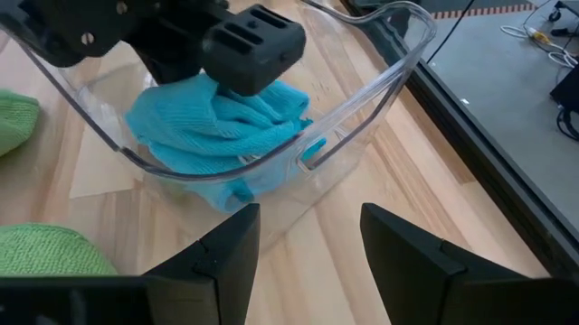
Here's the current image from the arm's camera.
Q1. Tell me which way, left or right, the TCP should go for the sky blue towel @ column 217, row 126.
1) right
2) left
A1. 2

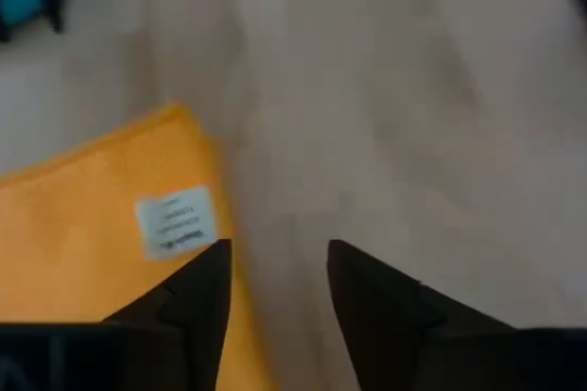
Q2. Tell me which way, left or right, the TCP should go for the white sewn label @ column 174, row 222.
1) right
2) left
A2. 2

